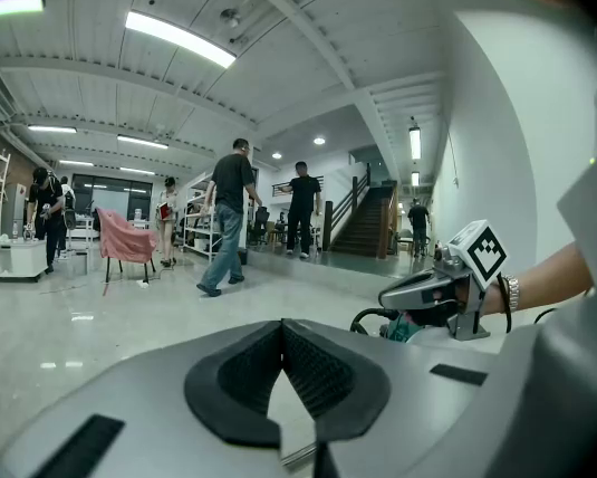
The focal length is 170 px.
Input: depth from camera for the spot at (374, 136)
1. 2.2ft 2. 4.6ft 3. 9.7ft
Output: 3. 9.7ft
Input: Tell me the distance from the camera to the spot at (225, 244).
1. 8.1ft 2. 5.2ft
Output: 2. 5.2ft
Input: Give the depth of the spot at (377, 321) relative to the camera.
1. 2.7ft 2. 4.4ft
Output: 2. 4.4ft
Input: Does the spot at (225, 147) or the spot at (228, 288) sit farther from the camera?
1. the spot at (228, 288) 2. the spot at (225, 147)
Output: 2. the spot at (225, 147)
